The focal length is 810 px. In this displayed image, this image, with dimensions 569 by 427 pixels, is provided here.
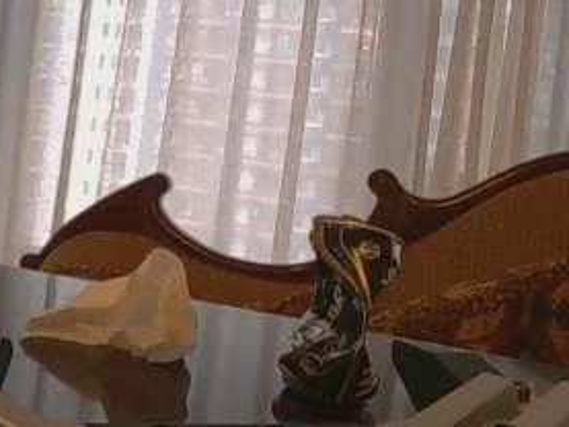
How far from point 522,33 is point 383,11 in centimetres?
40.7

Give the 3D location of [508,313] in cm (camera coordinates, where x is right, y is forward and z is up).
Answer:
(41.6, 160.7, -18.6)

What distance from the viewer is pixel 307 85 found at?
2.537m

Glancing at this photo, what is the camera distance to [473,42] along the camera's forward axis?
246.3cm

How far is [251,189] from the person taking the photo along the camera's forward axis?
2571mm

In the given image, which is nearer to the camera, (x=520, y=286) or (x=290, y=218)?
(x=520, y=286)

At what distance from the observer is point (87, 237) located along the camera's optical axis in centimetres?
200.3

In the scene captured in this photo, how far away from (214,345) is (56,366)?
0.397ft

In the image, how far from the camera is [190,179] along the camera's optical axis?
2600 mm

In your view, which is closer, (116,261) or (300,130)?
(116,261)

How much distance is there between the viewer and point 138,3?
2.623 m

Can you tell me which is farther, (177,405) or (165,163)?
(165,163)

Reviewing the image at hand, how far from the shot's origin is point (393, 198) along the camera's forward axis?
192.1 cm

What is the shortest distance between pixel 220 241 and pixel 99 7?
0.896 meters

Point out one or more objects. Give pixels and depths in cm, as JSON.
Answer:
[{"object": "crumpled white paper ball", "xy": [124, 311], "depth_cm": 45.5}]

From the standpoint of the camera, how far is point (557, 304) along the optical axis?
5.199 ft

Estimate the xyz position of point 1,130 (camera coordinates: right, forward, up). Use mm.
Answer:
(-997, 2717, 293)

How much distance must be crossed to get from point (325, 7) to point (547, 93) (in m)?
0.699
